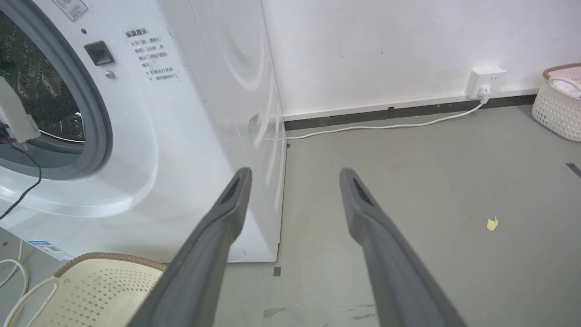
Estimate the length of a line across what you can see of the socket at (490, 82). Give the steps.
Physical span ≈ 11.1 cm
Edges: (467, 82), (504, 82)
Span in the image = 504 - 467 = 37 px
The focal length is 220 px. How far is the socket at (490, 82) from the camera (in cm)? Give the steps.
Depth = focal length * physical span / span in the image = 220 * 11.1 / 37 = 66.0 cm
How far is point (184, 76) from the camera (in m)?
0.211
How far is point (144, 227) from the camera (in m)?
0.412
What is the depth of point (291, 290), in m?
0.472
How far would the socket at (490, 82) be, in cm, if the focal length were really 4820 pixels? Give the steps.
Depth = focal length * physical span / span in the image = 4820 * 11.1 / 37 = 1446.0 cm
